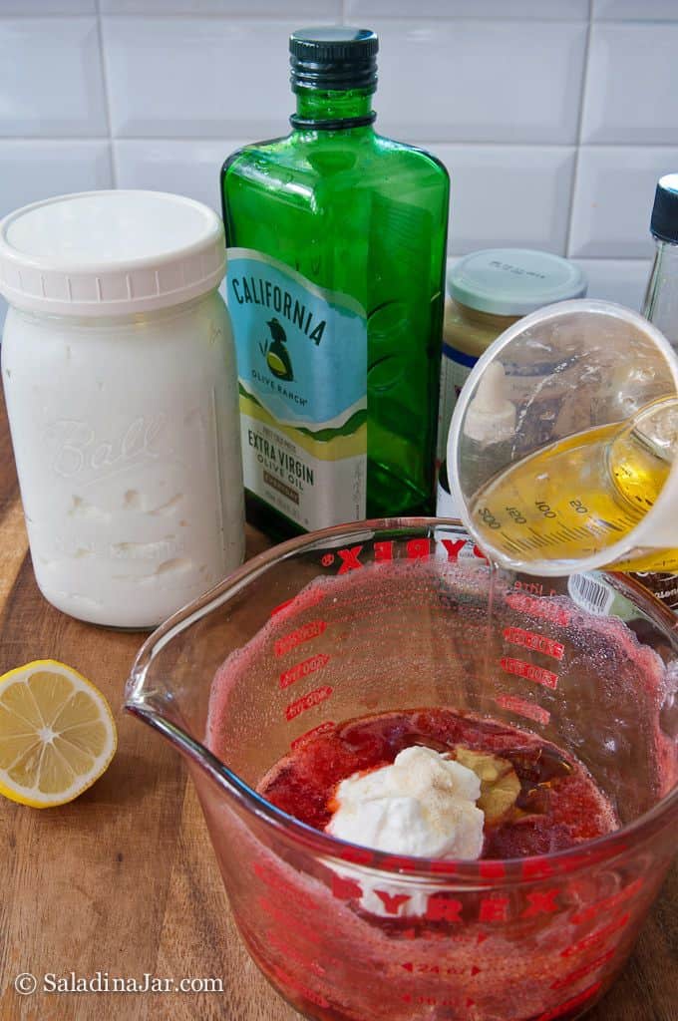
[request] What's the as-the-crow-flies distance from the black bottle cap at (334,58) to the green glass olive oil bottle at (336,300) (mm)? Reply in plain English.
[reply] Straight-line distance, the black bottle cap at (334,58) to the green glass olive oil bottle at (336,300): 101 mm.
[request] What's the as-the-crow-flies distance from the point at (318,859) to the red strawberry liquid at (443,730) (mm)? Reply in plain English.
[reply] Straight-line distance, the point at (318,859) to the red strawberry liquid at (443,730): 165 mm.
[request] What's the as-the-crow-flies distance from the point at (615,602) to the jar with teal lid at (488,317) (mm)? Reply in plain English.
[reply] Straight-line distance, the point at (615,602) to the jar with teal lid at (488,317): 161 mm.
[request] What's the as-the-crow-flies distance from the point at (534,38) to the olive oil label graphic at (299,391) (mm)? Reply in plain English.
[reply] Straight-line distance, the point at (534,38) to the olive oil label graphic at (299,391): 257 mm.
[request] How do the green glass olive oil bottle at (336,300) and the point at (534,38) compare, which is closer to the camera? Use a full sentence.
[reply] From the camera's viewpoint, the closer of the green glass olive oil bottle at (336,300) and the point at (534,38) is the green glass olive oil bottle at (336,300).
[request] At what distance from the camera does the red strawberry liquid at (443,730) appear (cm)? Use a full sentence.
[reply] The red strawberry liquid at (443,730) lies at roughly 70.2 cm from the camera.
